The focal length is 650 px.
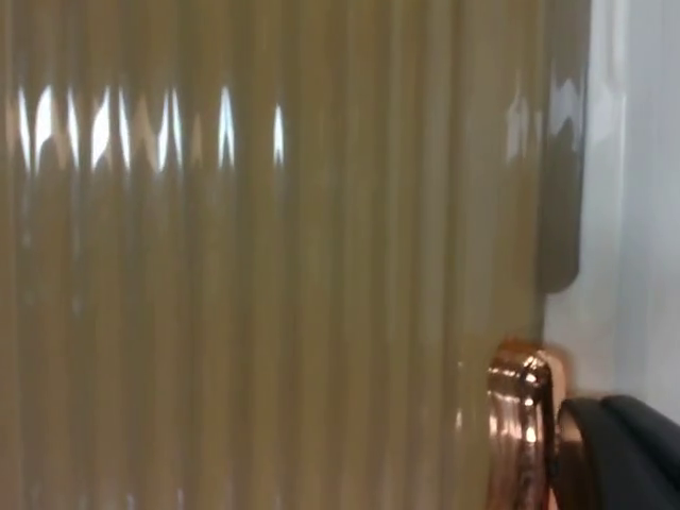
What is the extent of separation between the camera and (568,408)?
11.3 cm

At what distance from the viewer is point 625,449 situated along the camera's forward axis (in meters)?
0.096

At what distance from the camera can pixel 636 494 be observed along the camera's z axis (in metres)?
0.084

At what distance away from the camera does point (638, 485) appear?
8.6cm

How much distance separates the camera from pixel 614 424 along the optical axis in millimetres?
105

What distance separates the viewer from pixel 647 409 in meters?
0.112

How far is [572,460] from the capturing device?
10.8 centimetres

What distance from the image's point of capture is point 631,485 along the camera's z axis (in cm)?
8.7
